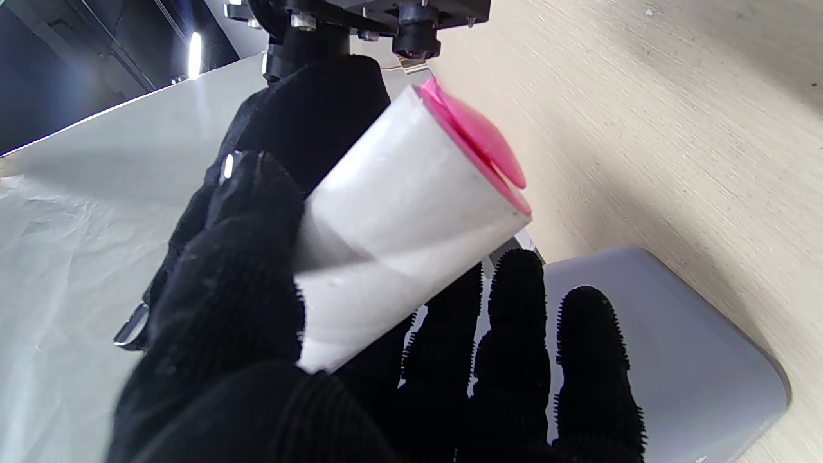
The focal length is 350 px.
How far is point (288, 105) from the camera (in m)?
0.15
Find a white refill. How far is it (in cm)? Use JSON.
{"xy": [409, 216], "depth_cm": 8.9}
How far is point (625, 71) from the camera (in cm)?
24.6
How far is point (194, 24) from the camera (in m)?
4.26
